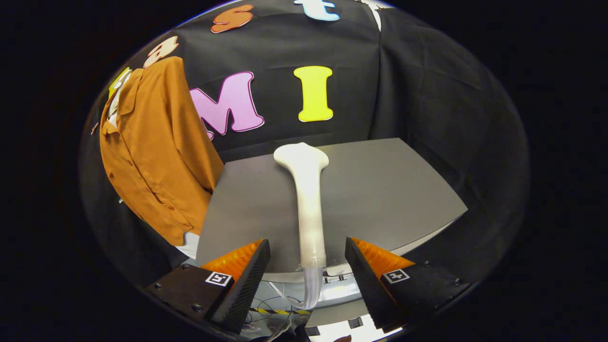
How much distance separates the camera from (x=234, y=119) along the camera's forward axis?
58.4cm

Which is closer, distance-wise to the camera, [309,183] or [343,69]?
[309,183]

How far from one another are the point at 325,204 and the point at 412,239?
0.164m

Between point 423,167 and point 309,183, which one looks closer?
point 309,183

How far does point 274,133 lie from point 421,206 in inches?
25.64

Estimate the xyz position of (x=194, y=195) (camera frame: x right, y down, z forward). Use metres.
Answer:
(-0.245, 0.045, 0.271)

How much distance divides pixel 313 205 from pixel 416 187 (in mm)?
220

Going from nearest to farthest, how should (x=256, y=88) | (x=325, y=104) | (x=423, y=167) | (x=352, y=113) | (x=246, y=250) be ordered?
(x=246, y=250)
(x=423, y=167)
(x=256, y=88)
(x=325, y=104)
(x=352, y=113)

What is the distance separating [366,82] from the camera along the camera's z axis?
0.579 meters

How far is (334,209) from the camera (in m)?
0.253

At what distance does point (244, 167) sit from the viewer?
1.207 ft

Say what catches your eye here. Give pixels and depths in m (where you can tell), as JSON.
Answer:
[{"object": "grey table", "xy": [389, 190], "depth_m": 0.269}, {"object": "yellow-black striped strip", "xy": [273, 312]}, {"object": "orange-brown button shirt", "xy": [152, 152]}, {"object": "white garment steamer", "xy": [308, 200], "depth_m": 0.226}]

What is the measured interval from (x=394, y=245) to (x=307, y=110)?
656mm

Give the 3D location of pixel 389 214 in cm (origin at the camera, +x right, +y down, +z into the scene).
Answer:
(13.7, 7.1, 22.9)

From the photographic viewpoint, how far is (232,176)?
34.3 cm

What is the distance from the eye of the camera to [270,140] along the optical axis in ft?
2.302

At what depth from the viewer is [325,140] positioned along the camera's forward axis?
77.0cm

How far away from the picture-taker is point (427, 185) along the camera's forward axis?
26.1cm
